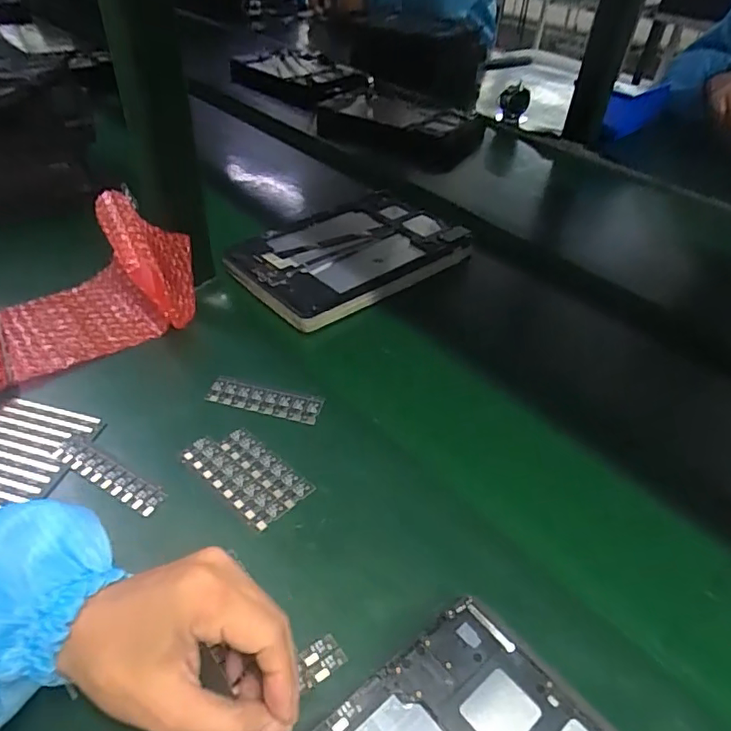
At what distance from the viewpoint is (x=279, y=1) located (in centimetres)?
150.2

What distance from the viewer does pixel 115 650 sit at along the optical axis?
0.732 ft

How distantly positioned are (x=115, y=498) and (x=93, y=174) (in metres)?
0.45

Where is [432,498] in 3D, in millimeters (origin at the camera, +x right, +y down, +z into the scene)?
(47, 95, 385)

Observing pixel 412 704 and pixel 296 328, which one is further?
pixel 296 328

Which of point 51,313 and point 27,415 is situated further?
point 51,313

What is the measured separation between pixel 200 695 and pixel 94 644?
0.05 m

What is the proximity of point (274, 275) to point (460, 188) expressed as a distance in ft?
1.31

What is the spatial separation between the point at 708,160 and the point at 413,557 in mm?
810

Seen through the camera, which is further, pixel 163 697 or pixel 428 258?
pixel 428 258

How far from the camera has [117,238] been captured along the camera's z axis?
46.9 cm

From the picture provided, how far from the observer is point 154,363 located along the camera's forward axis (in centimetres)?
47.2

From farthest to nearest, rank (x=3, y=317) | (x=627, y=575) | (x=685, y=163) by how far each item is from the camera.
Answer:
(x=685, y=163) > (x=3, y=317) > (x=627, y=575)

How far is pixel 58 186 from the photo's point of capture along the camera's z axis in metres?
0.65

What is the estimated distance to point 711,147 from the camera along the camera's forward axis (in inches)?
33.63

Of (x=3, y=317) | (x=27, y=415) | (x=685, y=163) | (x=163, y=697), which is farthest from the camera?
(x=685, y=163)

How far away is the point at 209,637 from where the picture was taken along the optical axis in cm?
22.2

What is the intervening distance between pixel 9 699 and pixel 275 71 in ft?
3.72

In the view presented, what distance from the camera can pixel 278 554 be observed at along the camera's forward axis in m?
0.34

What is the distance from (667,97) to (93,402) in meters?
0.97

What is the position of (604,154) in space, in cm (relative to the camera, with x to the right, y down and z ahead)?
(37.7, -33.3, 92.1)

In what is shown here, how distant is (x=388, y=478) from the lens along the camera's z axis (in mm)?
396

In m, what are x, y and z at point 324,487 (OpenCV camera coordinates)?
(-0.029, 0.086, 0.380)
